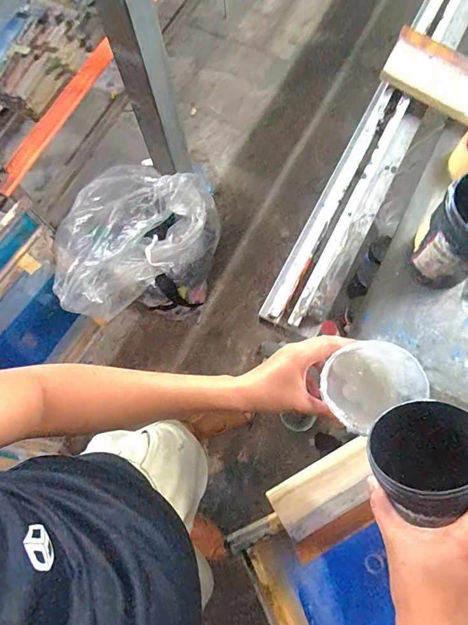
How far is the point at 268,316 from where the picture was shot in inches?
23.15

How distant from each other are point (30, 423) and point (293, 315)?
366mm

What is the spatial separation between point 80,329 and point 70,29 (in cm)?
104.5

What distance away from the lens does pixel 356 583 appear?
57.5 centimetres

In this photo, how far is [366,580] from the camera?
573 millimetres

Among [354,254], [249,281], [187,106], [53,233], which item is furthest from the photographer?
[187,106]

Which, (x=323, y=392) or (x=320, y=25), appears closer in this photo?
(x=323, y=392)

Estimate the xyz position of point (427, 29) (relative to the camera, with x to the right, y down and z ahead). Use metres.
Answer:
(0.348, -0.504, 0.712)

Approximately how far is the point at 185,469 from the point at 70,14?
5.094ft

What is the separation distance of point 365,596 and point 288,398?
1.353 ft

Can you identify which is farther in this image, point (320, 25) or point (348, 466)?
point (320, 25)

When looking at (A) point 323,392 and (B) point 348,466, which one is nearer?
(A) point 323,392

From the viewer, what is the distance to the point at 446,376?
552mm

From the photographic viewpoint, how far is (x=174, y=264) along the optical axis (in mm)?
1313

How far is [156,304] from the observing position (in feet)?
4.455

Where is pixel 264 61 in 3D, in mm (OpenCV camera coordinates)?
(124, -994, 1590)

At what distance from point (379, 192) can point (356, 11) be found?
139.3 centimetres

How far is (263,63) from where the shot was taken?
1.590 meters

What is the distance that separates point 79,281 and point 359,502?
105.5 cm

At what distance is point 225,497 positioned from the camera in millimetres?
1211

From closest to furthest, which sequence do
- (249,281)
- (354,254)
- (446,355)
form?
(446,355) → (354,254) → (249,281)

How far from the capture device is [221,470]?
1258 mm

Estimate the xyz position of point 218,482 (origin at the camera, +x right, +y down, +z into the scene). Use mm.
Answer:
(-51, 578, 1238)
